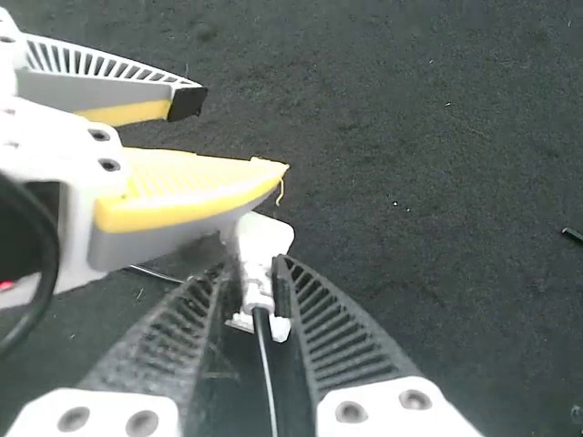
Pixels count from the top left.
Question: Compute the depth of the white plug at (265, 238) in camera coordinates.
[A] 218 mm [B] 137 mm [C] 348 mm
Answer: [B]

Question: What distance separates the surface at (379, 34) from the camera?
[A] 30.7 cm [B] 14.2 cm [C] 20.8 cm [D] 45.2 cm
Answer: [A]

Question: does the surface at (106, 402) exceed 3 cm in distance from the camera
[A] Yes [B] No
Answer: [A]

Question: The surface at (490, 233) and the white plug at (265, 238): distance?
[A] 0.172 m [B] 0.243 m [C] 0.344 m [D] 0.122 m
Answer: [A]

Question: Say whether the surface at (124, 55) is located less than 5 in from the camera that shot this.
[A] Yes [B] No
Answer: [B]

